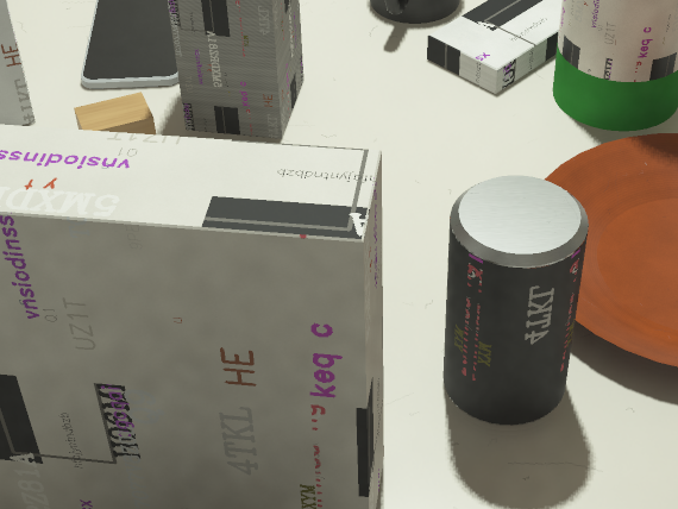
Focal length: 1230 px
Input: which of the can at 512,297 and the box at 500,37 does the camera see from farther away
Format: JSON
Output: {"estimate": "box"}
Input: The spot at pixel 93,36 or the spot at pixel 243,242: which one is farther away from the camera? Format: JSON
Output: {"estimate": "spot at pixel 93,36"}
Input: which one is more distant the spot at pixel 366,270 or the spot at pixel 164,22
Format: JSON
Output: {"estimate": "spot at pixel 164,22"}
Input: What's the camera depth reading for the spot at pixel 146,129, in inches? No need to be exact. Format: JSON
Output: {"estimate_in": 32}
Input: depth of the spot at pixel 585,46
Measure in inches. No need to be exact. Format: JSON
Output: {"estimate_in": 32}
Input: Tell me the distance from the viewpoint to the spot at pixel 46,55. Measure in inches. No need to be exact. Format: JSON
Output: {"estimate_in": 36}
